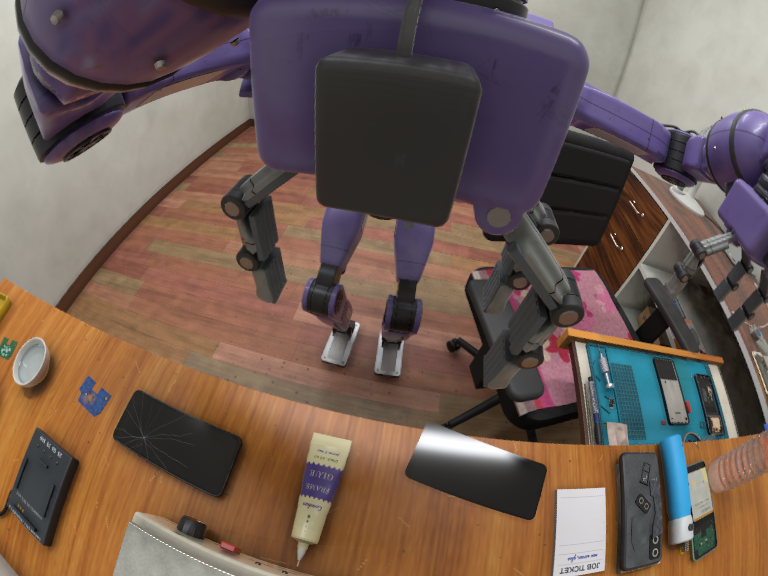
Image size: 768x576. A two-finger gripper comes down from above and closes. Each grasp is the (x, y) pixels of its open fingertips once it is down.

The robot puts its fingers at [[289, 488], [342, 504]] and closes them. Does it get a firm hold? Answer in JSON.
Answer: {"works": true}

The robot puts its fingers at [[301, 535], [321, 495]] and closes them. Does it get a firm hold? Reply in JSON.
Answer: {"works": false, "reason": "too_narrow"}

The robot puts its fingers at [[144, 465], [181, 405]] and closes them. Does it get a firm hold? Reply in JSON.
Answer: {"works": true}

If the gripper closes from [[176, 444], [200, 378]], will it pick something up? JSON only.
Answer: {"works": false, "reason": "finger_hits_object"}

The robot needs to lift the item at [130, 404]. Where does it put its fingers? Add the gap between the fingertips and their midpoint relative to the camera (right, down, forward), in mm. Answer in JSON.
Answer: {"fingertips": [[159, 475], [189, 409]], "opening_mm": 90, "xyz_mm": [-240, 175, 295]}

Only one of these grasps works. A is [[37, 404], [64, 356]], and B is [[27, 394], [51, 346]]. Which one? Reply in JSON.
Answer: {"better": "B", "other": "slips"}

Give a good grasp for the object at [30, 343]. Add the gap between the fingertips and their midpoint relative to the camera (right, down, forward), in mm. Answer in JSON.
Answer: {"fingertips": [[25, 391], [51, 346]], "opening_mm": 90, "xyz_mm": [-535, 126, 298]}

